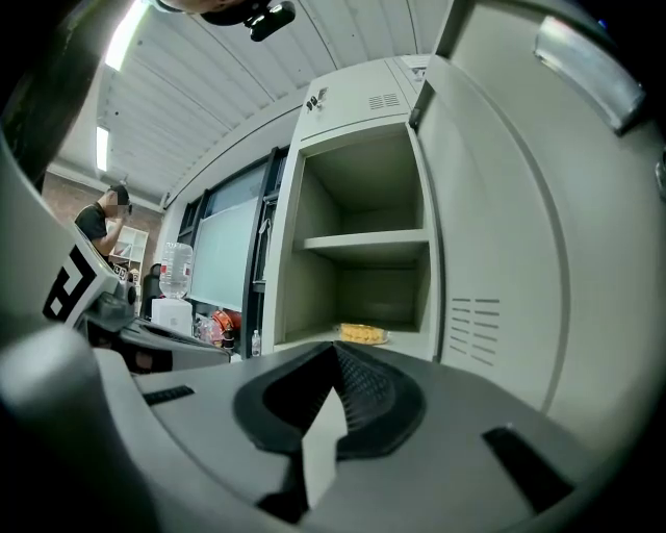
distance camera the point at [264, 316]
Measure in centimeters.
roughly 26.5 cm

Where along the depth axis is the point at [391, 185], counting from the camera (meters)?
roughly 0.460 m

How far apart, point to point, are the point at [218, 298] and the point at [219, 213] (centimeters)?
roughly 116.6 cm

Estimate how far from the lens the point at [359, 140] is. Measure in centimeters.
roughly 27.9 cm

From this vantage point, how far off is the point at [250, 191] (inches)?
roughly 65.4 in

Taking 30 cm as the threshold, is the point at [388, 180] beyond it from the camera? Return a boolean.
true

